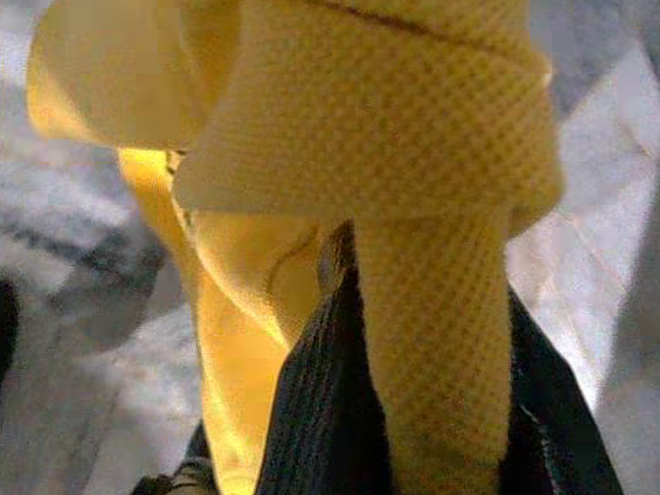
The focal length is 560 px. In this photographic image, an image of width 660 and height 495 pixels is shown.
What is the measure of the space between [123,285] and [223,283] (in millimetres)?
578

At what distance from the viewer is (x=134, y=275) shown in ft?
2.178

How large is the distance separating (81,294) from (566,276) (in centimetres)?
61.3

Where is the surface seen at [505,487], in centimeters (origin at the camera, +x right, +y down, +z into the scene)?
(1.9, 2.6, 6.0)

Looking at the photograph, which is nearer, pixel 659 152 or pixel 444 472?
pixel 444 472

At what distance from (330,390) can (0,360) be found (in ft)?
2.197

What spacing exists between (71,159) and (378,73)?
681 mm

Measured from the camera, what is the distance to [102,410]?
2.135ft

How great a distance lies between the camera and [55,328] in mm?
654

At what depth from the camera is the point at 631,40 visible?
0.767m

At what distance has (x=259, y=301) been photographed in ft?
0.404

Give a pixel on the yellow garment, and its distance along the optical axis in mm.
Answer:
(355,103), 54 mm

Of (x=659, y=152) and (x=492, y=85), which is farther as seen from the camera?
(x=659, y=152)

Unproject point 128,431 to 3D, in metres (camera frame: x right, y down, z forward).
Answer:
(-0.229, 0.209, 0.652)

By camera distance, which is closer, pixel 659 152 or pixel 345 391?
pixel 345 391

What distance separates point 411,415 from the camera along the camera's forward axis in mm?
58

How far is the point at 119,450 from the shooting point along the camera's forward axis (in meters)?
0.648

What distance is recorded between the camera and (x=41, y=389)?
0.643 metres
